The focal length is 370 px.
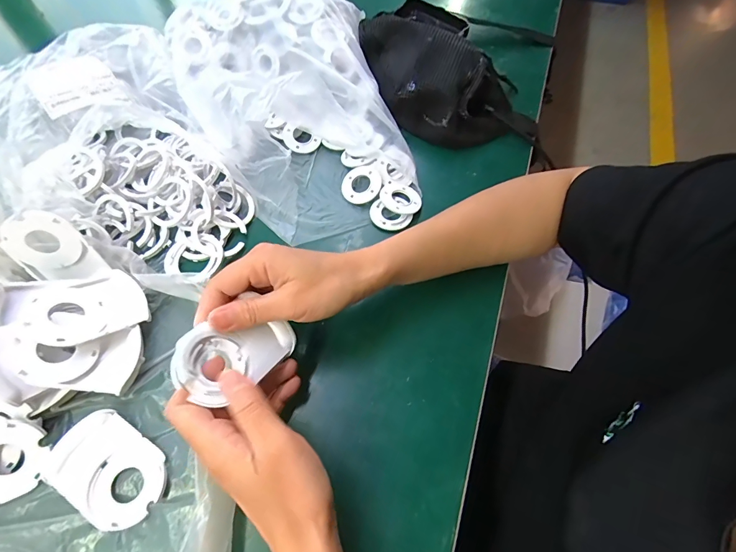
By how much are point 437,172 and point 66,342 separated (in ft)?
1.273

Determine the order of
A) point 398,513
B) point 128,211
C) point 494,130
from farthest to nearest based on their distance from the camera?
point 494,130 → point 128,211 → point 398,513

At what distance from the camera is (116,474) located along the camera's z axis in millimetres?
278

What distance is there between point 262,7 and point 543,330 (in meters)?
0.948

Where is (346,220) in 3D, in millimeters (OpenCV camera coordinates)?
(-23, -59, 397)

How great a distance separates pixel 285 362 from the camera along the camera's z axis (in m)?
0.291

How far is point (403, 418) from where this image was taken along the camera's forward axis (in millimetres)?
300

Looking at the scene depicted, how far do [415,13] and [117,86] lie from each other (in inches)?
17.69

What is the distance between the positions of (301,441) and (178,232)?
26.1 cm

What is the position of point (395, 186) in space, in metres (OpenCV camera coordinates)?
(0.031, -0.100, 0.416)

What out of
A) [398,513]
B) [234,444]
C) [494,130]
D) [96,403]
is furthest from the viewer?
[494,130]

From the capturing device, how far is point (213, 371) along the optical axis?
10.02 inches

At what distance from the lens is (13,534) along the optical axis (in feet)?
0.851

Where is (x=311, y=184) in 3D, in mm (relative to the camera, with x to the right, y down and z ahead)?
(-64, -104, 424)

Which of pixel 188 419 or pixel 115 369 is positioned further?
pixel 115 369

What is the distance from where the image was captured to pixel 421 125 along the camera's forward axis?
453mm

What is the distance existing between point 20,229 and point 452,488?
0.397 metres

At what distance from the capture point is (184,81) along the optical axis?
0.435 m

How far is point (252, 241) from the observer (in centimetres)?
38.5

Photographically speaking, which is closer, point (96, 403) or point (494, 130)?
point (96, 403)

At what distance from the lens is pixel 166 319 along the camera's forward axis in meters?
0.344

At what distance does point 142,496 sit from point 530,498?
33.7 cm
